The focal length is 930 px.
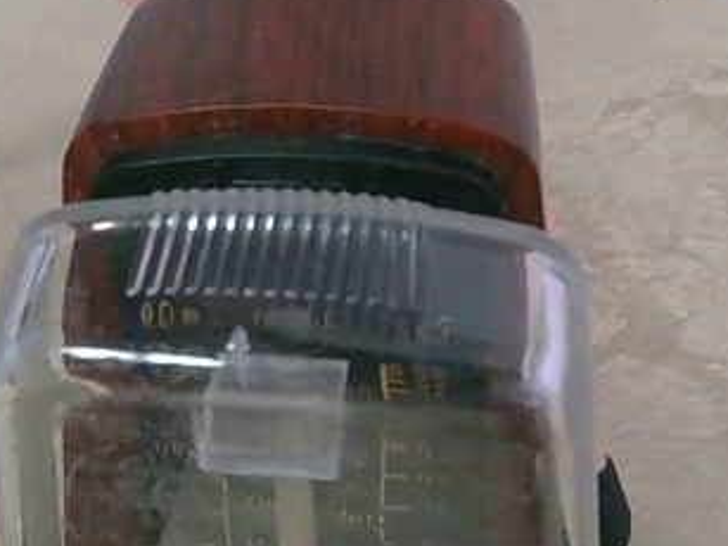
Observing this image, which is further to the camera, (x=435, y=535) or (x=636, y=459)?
(x=636, y=459)

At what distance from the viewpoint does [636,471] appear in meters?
0.282

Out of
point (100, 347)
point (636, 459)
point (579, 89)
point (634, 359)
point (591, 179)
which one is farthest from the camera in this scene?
point (579, 89)

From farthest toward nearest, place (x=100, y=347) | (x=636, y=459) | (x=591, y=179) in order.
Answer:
(x=591, y=179) → (x=636, y=459) → (x=100, y=347)

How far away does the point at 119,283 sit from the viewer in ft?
0.223

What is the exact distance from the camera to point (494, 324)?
7.0cm

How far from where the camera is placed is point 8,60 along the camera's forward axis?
46.3 cm

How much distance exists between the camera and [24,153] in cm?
40.7

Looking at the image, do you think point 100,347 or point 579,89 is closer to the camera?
point 100,347

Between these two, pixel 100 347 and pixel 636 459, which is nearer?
pixel 100 347

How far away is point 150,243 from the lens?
68 mm

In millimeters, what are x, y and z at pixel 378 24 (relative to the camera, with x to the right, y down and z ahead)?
(1, -21, 79)

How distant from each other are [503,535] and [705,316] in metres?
0.276

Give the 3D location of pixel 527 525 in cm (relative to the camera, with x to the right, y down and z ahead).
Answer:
(1.3, 2.1, 7.6)

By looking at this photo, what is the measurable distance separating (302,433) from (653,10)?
46.8 centimetres

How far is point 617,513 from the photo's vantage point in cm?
25.1

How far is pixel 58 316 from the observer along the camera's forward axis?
0.226ft

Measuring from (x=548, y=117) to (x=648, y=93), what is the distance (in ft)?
0.165

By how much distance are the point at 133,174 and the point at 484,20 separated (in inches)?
1.32

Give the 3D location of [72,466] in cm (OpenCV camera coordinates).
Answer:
(-2.3, 1.5, 7.2)

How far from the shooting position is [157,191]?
0.073 m

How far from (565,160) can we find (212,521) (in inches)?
13.54

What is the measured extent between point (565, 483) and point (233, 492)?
0.027 m
